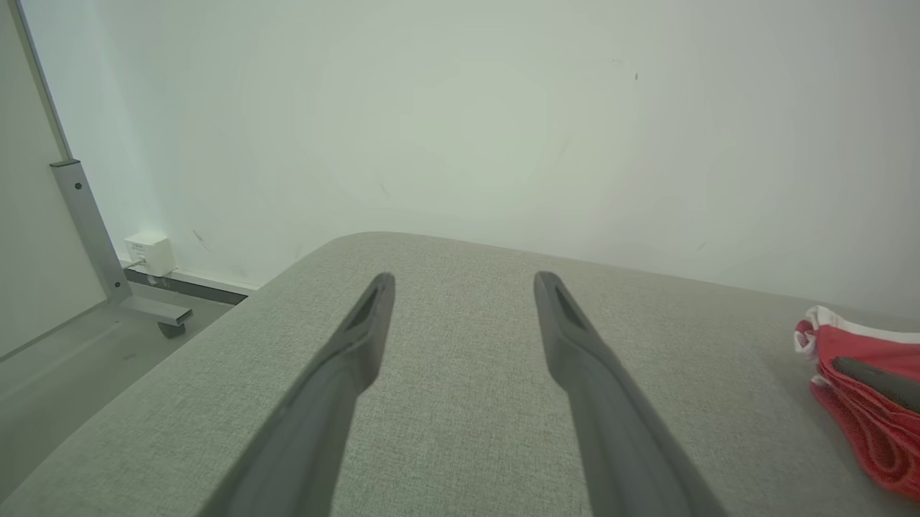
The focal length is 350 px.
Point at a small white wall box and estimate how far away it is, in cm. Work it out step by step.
Location: (150, 253)
Opposite edges: (144, 231), (159, 275)
Apparent size = √((159 - 144)² + (275 - 231)²) = 46 px
True size ≈ 11.6 cm
Distance = focal length · true size / apparent size = 350 · 11.6 / 46 = 88.3 cm
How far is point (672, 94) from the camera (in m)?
0.51
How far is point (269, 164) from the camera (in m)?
0.70
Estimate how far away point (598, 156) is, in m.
0.57
